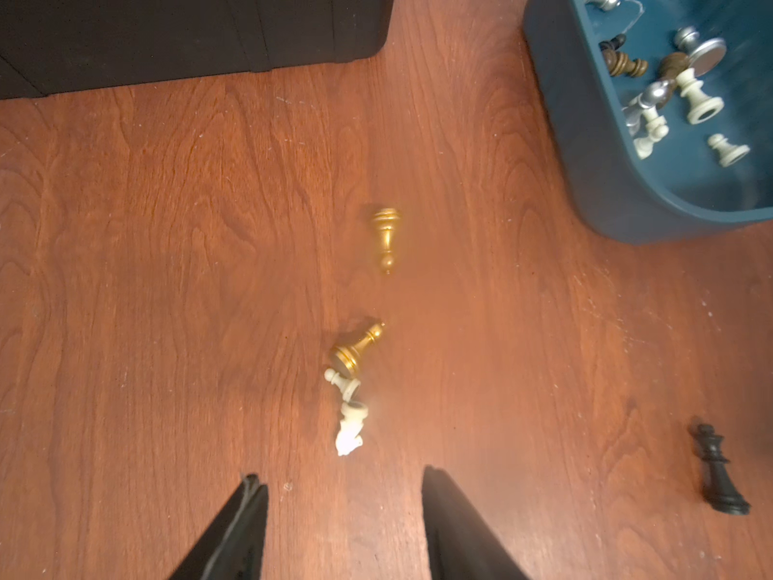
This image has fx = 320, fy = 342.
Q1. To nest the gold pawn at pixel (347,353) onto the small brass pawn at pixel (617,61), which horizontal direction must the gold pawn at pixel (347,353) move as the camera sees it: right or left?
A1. right

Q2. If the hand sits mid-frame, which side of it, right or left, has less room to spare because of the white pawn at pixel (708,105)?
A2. right

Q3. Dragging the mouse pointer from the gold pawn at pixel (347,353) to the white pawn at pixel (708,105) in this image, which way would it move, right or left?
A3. right

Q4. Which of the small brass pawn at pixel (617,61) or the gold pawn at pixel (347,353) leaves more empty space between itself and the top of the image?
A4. the gold pawn

